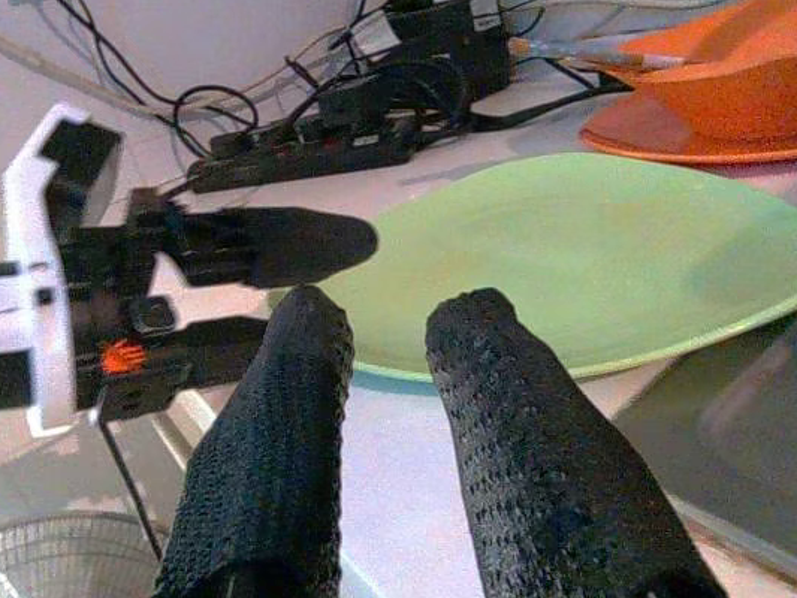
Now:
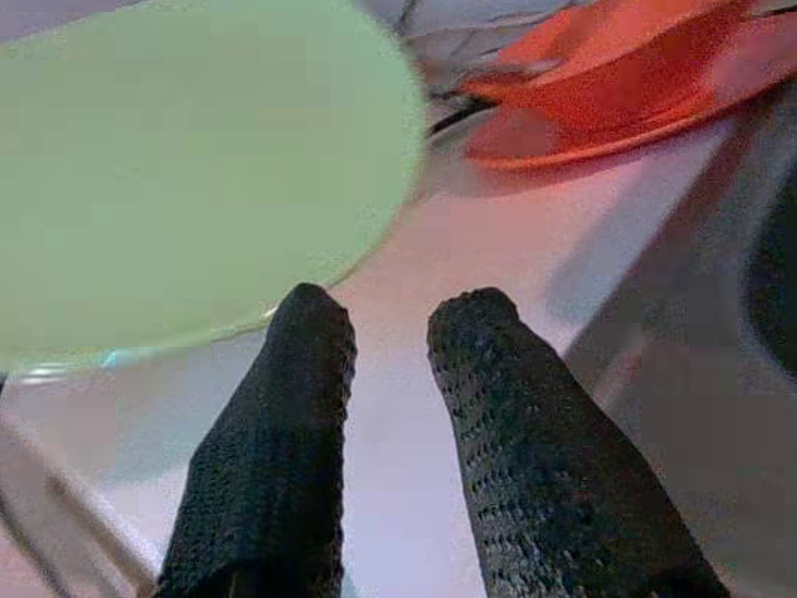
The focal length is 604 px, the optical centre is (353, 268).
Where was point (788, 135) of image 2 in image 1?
out of view
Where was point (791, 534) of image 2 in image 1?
out of view
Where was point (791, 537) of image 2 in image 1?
out of view
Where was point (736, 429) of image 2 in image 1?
out of view
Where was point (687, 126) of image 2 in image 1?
out of view
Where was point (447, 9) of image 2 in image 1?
out of view
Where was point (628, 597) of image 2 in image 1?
on the gripper
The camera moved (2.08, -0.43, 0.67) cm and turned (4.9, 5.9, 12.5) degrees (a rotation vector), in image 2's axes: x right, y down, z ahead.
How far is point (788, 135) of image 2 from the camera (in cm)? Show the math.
In image 1: out of view, so can't triangulate
Depth: about 28.9 cm
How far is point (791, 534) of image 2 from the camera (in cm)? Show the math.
In image 1: out of view, so can't triangulate
Depth: about 12.3 cm
